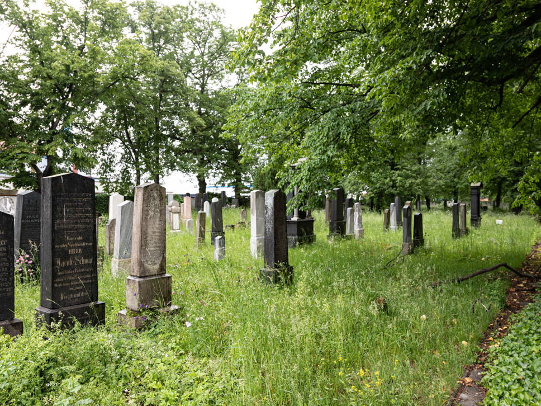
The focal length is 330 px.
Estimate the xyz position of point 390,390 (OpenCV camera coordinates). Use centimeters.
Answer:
(105, 165, 293)

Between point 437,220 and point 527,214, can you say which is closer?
point 437,220

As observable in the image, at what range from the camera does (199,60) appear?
28.5 metres

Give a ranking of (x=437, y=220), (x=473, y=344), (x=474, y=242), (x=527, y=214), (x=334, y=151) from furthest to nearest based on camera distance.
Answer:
(x=527, y=214), (x=437, y=220), (x=474, y=242), (x=334, y=151), (x=473, y=344)

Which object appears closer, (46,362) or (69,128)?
(46,362)

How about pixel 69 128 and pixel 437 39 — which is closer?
pixel 437 39

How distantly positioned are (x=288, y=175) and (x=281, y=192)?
1958 mm

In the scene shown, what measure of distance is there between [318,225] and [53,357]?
538 inches

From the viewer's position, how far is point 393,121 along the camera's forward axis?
22.2 feet

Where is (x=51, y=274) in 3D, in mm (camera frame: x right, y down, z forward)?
(-2719, 893, 4065)

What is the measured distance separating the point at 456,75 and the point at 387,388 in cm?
516

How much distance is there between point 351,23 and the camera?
298 inches

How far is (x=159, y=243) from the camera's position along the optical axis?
15.8 ft

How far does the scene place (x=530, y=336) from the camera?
385 centimetres

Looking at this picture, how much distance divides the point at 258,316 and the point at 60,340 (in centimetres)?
213

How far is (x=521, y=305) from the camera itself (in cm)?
550

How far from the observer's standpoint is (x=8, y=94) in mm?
19922

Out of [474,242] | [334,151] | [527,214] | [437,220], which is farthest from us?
[527,214]

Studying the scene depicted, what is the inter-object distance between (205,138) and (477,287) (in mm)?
25024

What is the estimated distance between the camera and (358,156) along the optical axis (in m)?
7.84

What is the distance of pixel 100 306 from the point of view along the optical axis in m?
4.41

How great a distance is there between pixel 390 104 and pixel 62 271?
5.59 meters

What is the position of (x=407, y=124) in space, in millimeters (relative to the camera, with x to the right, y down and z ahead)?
(2619, -1493, 6526)
